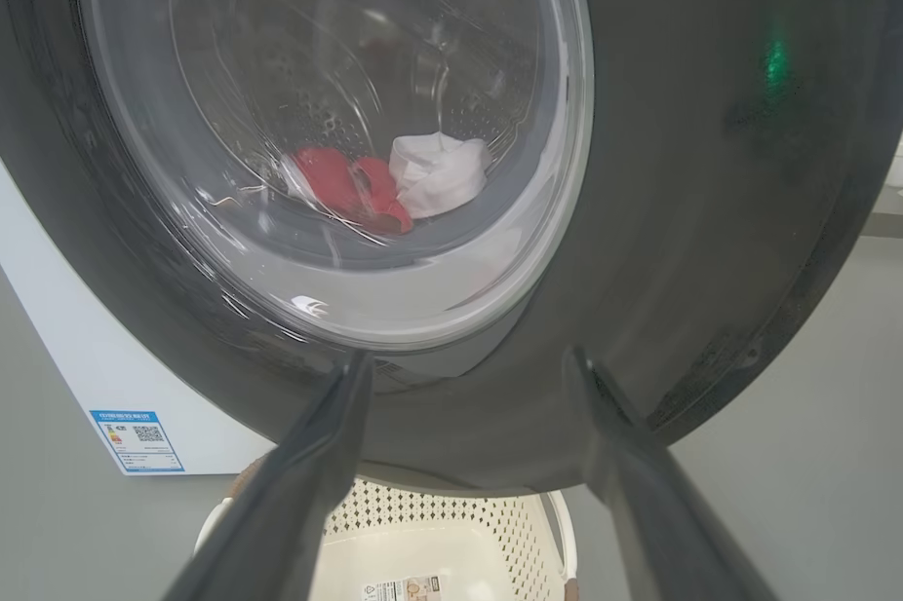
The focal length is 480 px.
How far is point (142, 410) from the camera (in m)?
0.477
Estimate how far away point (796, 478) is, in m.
0.603
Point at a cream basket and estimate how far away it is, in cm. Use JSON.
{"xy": [400, 535], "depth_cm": 51.6}
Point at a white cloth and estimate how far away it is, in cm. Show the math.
Pixel: (439, 165)
Opposite edges: (394, 179), (484, 169)
Size in pixels = √((484 − 394)² + (179 − 169)²) = 91 px
True size ≈ 8.4 cm
Distance = focal length × true size / size in pixels = 480 × 8.4 / 91 = 44.3 cm
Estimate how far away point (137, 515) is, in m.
0.525
